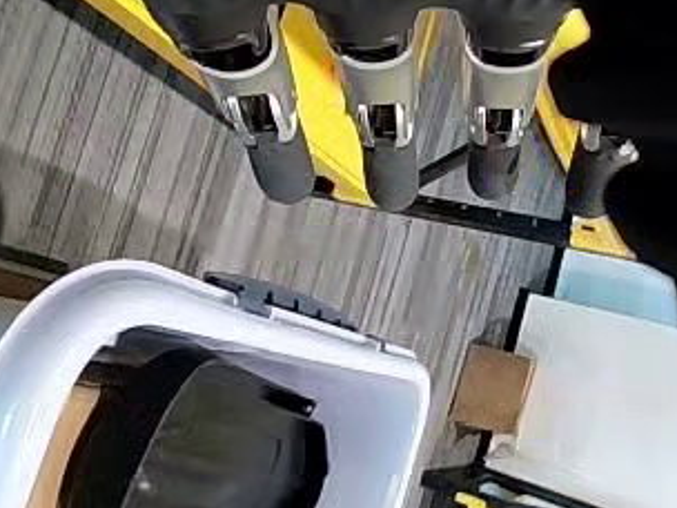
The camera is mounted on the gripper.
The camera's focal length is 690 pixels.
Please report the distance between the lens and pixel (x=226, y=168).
0.846 m

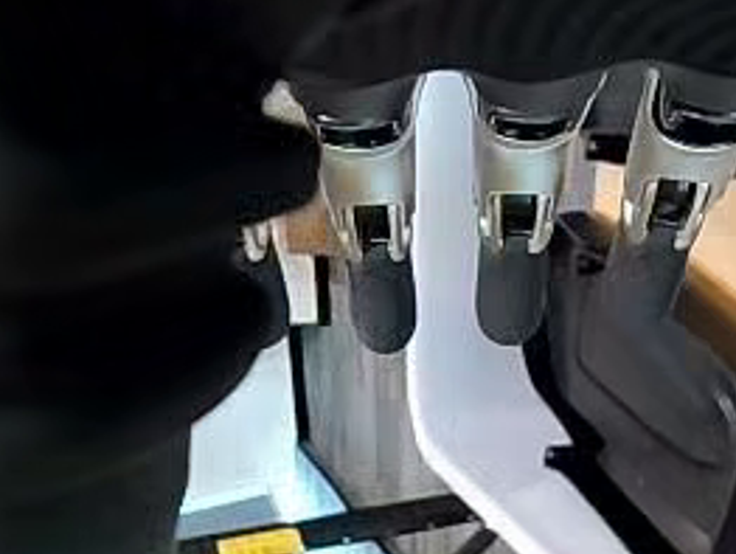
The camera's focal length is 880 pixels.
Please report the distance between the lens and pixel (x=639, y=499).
0.420 m

